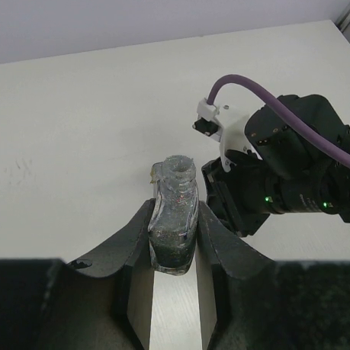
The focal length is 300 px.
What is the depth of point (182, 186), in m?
0.120
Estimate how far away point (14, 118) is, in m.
0.515
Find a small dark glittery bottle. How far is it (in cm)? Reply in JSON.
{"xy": [176, 184], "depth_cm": 12.1}
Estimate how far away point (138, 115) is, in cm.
56.7
